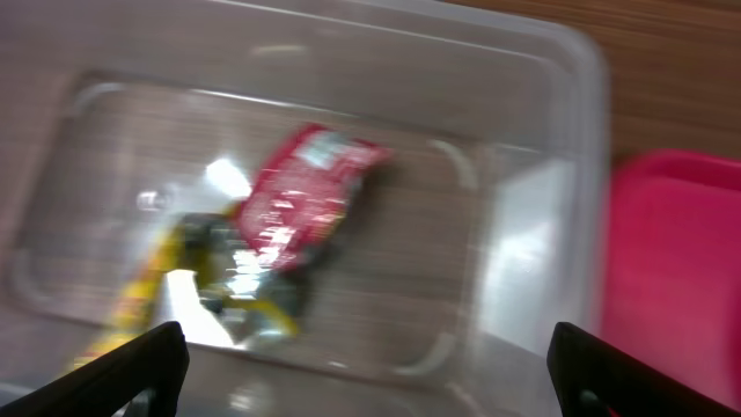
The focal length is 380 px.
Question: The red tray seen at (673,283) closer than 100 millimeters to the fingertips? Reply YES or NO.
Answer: NO.

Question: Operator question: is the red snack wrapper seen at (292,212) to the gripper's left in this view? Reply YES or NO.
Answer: YES.

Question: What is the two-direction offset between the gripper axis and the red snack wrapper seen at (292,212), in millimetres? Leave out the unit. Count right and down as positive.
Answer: [-43, 20]

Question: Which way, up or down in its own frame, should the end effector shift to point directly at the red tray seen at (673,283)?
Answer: down

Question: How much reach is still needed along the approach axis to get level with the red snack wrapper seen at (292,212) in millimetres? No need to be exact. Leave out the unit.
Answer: 113

